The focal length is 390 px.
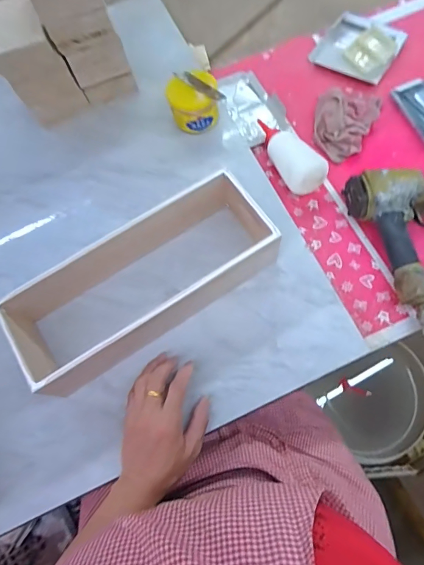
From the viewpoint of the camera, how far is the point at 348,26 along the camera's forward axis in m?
0.708

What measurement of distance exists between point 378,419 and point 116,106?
0.980 m

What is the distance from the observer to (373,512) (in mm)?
493

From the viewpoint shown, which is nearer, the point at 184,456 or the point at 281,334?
the point at 184,456

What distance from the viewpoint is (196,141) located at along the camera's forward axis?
651 millimetres

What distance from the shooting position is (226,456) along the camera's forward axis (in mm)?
508

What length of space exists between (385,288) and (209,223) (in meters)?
0.270

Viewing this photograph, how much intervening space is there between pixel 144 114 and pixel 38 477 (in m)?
0.555

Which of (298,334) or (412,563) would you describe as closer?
(298,334)

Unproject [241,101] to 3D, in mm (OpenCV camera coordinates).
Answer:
(54, -326, 695)

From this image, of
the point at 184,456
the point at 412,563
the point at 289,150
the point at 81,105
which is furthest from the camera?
the point at 412,563

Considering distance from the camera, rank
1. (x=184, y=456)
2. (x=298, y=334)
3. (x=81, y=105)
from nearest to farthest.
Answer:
(x=184, y=456), (x=298, y=334), (x=81, y=105)

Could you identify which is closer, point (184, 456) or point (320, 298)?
point (184, 456)

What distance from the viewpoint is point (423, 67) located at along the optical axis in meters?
0.681

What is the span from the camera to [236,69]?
720mm

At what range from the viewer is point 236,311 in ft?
1.767

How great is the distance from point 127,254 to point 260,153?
0.933 feet

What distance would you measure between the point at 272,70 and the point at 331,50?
11.3 cm

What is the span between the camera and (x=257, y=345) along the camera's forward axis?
0.522 m

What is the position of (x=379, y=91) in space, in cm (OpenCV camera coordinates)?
(29.3, -33.4, 66.4)

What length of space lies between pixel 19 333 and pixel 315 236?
432mm

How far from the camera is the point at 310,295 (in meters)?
0.538

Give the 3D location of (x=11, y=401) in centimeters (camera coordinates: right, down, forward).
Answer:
(-26.4, 15.7, 53.3)
